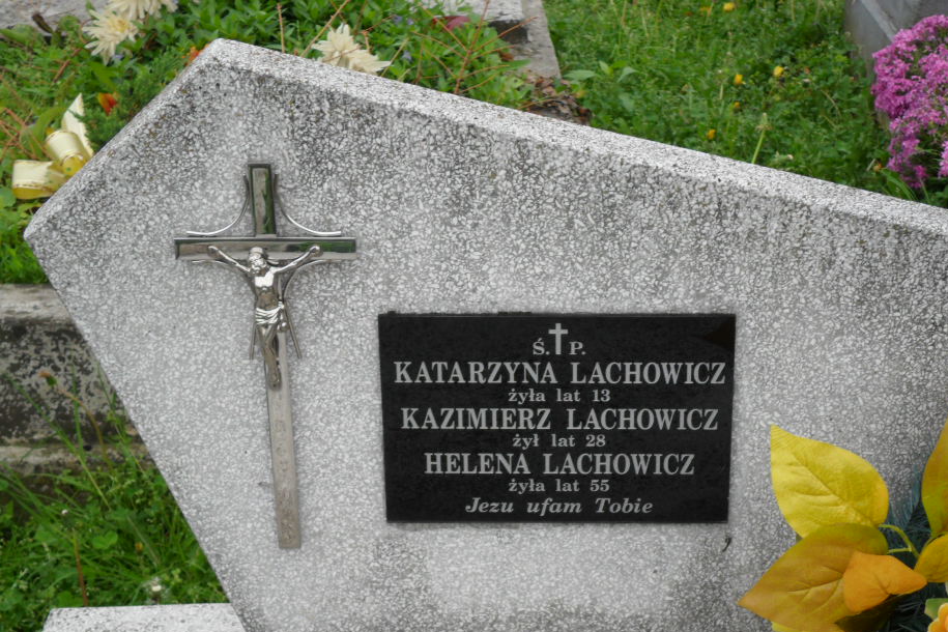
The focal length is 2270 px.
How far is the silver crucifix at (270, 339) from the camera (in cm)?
192.1
